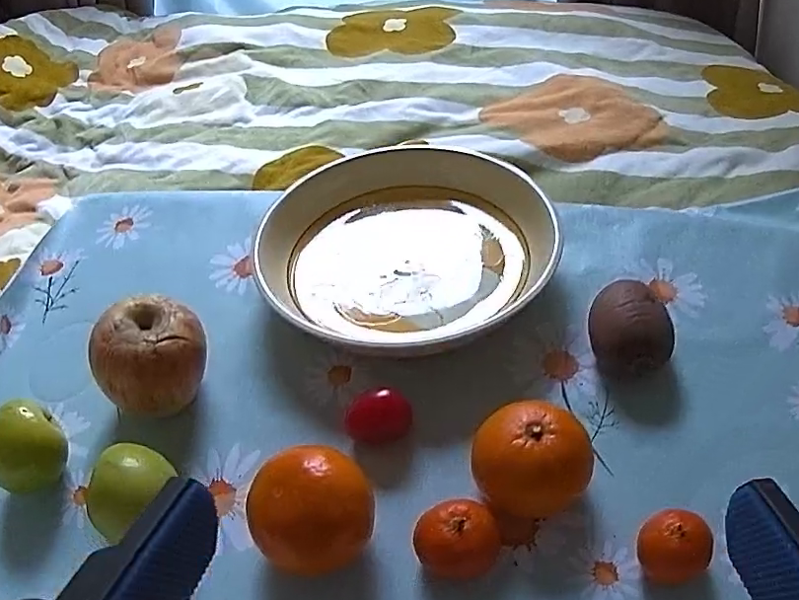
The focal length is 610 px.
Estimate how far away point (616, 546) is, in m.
0.275
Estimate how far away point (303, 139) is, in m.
0.884
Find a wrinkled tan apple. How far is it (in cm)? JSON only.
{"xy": [148, 353], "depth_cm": 28.7}
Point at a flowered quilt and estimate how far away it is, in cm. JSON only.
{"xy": [368, 85], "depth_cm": 98.5}
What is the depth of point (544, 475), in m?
0.262
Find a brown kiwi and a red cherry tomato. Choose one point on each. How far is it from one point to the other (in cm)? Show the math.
Brown kiwi: pixel (629, 329), depth ≈ 32.8 cm
Red cherry tomato: pixel (380, 415), depth ≈ 30.3 cm
Offset across the image ≈ 14.1 cm
Depth offset = 32.8 − 30.3 = 2.5 cm
Total distance = √(offset across the image² + depth offset²) = √(14.1² + 2.5²) = 14.3 cm
